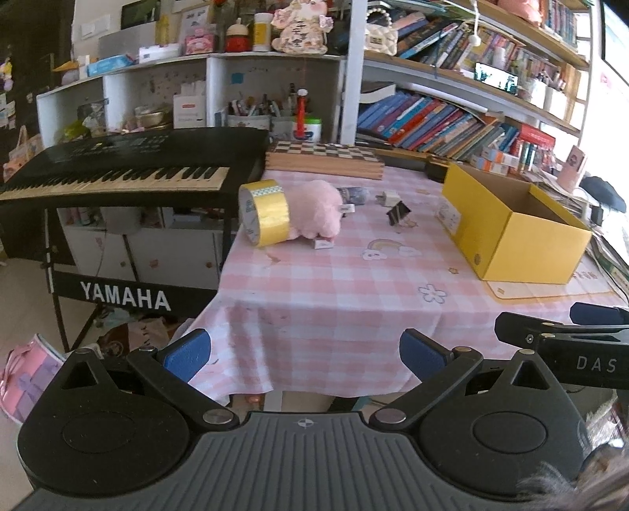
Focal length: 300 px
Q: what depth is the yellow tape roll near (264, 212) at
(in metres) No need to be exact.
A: 0.36 m
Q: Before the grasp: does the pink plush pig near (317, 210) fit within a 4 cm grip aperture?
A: no
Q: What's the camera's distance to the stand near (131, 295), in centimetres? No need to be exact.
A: 85 cm
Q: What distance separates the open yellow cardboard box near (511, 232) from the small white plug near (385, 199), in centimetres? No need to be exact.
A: 26 cm
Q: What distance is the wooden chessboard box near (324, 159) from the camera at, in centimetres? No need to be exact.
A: 66 cm
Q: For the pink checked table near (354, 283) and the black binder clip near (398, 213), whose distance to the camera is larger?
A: the black binder clip
